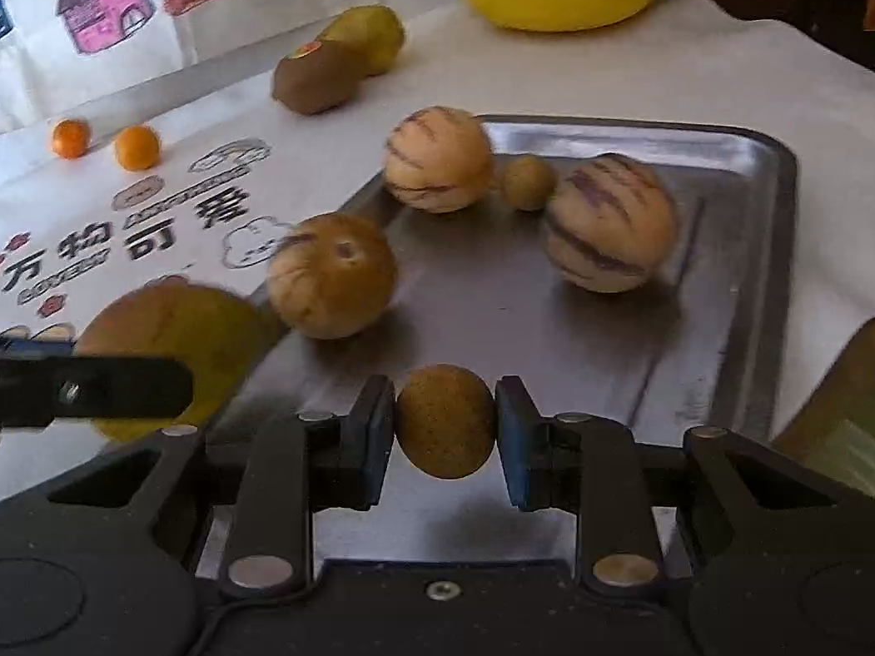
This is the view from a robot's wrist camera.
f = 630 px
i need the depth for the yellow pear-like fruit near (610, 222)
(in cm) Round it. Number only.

21

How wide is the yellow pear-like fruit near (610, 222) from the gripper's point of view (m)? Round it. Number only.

0.05

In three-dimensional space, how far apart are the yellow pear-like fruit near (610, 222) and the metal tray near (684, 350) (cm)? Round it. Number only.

5

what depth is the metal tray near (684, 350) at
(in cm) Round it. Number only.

20

